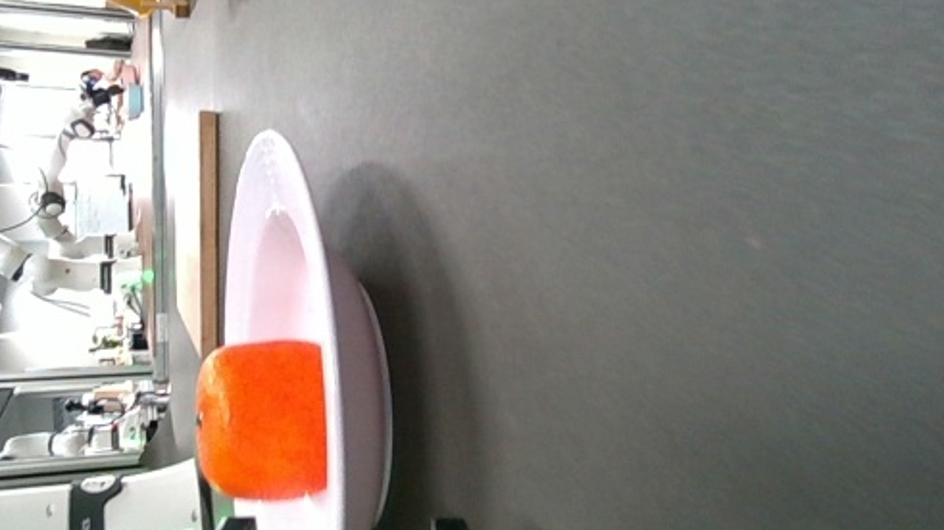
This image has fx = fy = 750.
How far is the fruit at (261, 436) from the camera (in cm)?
28.2
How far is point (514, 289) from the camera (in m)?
0.180
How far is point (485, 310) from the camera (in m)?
0.194
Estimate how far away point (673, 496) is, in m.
0.130
